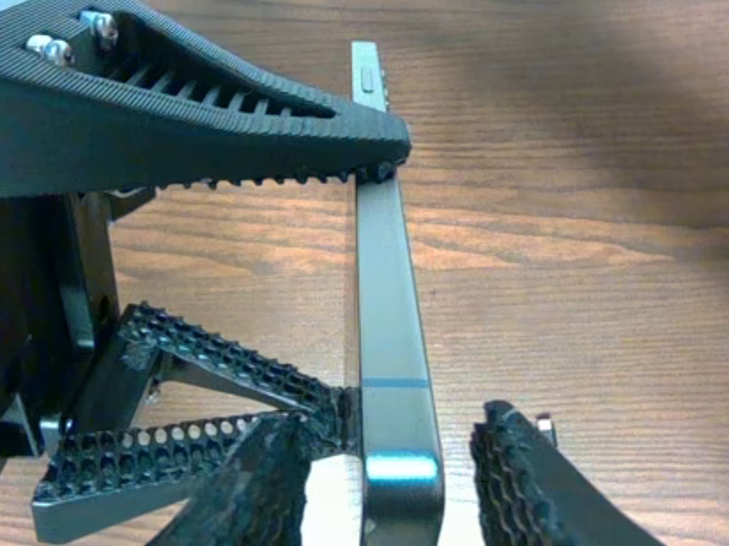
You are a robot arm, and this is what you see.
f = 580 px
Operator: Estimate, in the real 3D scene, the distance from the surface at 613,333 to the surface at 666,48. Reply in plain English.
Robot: Roughly 21.3 centimetres.
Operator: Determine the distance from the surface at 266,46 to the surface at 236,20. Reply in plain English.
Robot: Straight line: 3.5 centimetres.
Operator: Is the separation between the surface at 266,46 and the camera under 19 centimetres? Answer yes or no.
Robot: no
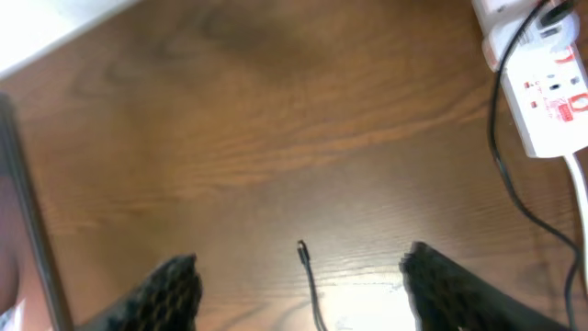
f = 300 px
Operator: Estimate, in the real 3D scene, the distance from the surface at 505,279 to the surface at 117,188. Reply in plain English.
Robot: Roughly 59.6 centimetres.
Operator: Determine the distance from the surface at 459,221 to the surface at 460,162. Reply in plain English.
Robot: Straight line: 7.2 centimetres.
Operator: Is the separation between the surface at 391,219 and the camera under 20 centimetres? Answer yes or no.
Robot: no
